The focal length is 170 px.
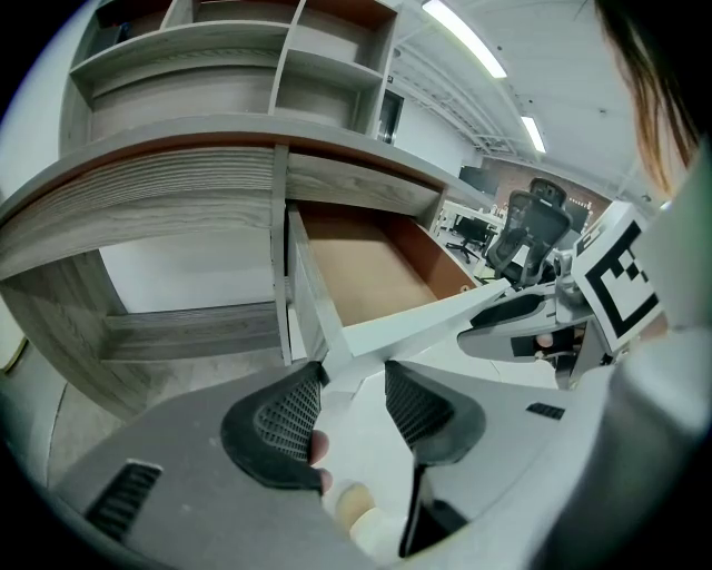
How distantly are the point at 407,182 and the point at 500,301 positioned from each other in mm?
187

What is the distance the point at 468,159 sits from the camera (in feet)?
11.738

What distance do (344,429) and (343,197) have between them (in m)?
0.678

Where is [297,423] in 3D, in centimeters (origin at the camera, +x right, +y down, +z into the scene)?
(-3.2, 7.9, 7.6)

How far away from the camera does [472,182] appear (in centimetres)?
182.9

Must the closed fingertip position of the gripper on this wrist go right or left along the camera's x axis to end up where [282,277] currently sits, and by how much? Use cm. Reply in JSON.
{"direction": "left", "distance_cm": 8.8}

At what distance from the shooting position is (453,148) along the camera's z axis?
3.246 meters

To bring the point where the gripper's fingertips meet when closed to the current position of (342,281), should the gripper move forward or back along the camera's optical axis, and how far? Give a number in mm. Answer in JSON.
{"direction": "forward", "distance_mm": 84}

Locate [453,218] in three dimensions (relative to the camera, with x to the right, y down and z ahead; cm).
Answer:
(182.9, -120.2, 276.2)

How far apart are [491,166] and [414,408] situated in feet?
21.078

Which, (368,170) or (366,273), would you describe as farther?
(366,273)

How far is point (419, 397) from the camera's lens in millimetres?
73

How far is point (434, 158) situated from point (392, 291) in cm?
466.2

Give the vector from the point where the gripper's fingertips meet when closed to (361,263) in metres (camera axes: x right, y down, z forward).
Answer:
(0.000, -0.080, 0.111)

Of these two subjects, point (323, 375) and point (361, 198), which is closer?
point (323, 375)

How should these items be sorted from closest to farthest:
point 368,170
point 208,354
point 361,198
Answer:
point 368,170 → point 361,198 → point 208,354

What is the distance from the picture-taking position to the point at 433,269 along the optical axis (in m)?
0.220

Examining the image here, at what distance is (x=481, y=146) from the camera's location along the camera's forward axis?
3304mm

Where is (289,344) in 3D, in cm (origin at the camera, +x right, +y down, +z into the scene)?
(-10.3, 9.7, 24.9)

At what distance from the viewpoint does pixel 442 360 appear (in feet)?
2.619

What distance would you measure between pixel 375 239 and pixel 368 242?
0.017m

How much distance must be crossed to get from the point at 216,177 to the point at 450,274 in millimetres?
263

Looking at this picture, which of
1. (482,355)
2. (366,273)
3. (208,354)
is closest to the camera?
(482,355)

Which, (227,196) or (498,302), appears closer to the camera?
(227,196)

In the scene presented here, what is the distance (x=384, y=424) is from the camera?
1.678ft

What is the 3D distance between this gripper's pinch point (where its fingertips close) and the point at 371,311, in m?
0.071

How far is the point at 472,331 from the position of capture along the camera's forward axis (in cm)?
14.0
